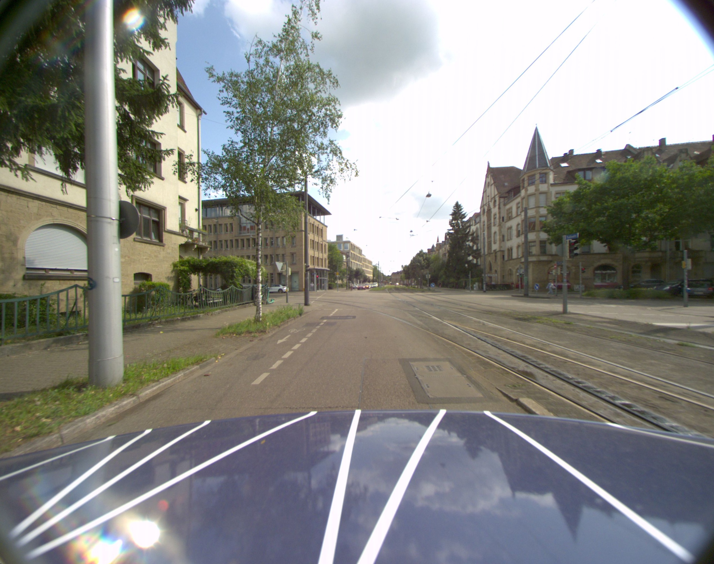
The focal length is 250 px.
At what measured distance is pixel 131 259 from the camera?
38.9ft

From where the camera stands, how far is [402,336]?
8.71 metres

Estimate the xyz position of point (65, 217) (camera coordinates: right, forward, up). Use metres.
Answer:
(-10.87, 9.31, 2.48)

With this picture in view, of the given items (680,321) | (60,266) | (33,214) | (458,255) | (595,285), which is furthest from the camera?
(458,255)

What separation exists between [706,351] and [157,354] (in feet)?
43.8

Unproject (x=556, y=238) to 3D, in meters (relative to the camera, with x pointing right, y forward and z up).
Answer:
(19.86, 25.19, 4.68)

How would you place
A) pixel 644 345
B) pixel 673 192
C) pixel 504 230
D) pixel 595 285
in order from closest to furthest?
pixel 644 345 → pixel 673 192 → pixel 595 285 → pixel 504 230

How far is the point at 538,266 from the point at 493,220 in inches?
616

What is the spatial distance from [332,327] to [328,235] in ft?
170

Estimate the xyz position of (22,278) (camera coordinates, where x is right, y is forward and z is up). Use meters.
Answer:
(-10.86, 8.09, 0.20)

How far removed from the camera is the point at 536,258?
1465 inches

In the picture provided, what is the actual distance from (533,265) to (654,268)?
51.7 feet

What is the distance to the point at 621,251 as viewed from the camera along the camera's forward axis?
78.6 ft

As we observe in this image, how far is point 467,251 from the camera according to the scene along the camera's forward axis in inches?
2244

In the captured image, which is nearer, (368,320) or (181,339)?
(181,339)

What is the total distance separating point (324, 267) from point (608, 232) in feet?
132

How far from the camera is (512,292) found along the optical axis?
42.2m

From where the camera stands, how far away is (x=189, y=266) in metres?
14.9

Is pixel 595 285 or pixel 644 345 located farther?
pixel 595 285

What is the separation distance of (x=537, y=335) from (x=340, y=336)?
671cm

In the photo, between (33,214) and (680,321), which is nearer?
(33,214)

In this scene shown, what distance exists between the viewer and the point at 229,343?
26.5 feet

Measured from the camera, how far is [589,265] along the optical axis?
3601 cm
